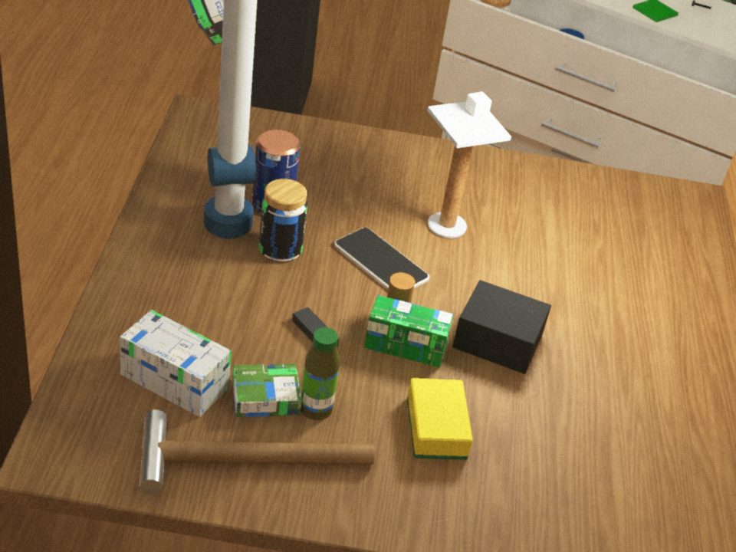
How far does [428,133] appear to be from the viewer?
378.6cm

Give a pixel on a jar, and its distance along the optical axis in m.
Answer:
(283, 220), 1.677 m

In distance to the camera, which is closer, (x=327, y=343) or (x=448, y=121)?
(x=327, y=343)

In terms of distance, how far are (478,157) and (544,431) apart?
0.623 meters

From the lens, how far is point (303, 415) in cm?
150.7

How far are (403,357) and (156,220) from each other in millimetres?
448

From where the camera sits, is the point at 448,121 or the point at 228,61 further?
the point at 448,121

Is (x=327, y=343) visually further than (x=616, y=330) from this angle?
No

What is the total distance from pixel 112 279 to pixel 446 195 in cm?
51.8

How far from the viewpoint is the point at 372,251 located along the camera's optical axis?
1767 millimetres

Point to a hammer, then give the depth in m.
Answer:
(234, 452), 1.417 m

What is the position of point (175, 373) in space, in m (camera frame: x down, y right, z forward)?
(0.122, -0.239, 1.459)

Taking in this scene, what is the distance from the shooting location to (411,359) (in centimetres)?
160.8

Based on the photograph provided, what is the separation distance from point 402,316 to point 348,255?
0.203 metres

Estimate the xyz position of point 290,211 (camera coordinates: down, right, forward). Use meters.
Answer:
(-0.091, -0.111, 1.674)

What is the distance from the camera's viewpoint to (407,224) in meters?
1.842

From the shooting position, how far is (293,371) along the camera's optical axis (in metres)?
1.526

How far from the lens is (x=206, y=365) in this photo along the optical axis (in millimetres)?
1458

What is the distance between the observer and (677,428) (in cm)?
157.3
